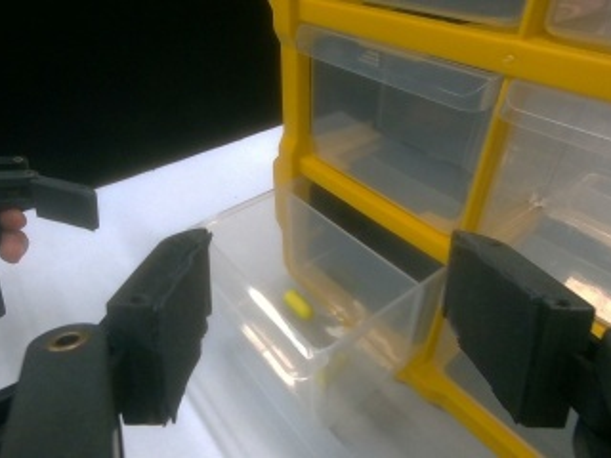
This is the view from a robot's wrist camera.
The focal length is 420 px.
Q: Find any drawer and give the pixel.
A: (x=268, y=249)
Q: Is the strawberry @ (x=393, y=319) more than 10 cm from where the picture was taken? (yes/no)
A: not found
